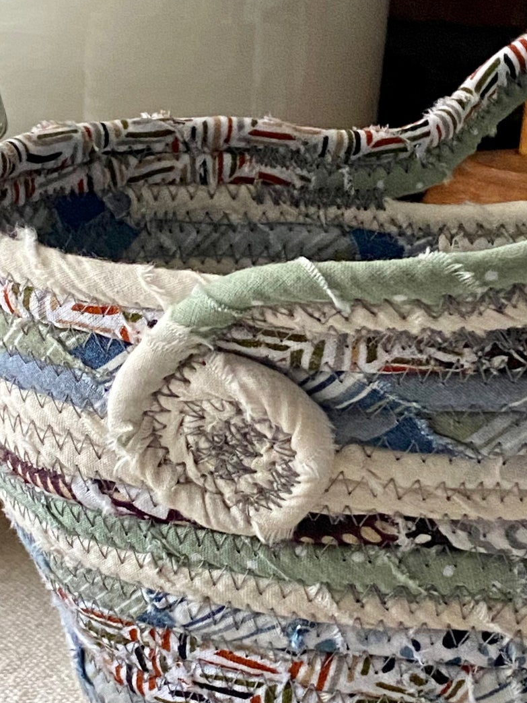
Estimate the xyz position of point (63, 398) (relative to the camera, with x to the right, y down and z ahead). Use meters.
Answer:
(-0.05, 0.01, 0.34)

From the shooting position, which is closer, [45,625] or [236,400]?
[236,400]

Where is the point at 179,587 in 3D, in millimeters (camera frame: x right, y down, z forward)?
(-20, 57, 352)

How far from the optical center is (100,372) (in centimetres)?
33

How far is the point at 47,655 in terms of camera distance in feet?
1.61

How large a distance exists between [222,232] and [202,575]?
154 millimetres

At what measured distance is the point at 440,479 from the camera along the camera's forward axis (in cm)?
33

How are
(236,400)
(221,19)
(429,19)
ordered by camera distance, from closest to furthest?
(236,400)
(221,19)
(429,19)

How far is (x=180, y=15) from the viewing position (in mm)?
580

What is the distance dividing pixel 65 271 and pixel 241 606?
9 cm

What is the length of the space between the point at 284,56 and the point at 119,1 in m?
0.07

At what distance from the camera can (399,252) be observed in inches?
19.0

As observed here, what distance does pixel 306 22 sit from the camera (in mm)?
604

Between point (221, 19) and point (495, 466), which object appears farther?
point (221, 19)

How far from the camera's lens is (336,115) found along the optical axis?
2.07 feet

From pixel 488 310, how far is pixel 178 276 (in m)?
0.07

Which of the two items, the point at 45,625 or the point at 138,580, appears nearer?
the point at 138,580

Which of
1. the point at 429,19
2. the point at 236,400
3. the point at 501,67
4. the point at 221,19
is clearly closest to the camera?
the point at 236,400

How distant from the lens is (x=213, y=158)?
466 millimetres

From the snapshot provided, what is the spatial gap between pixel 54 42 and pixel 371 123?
16 cm

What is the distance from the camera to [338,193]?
481 millimetres

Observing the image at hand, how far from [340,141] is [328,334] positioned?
7.1 inches

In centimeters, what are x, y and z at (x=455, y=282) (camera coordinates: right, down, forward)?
(4, -1, 30)
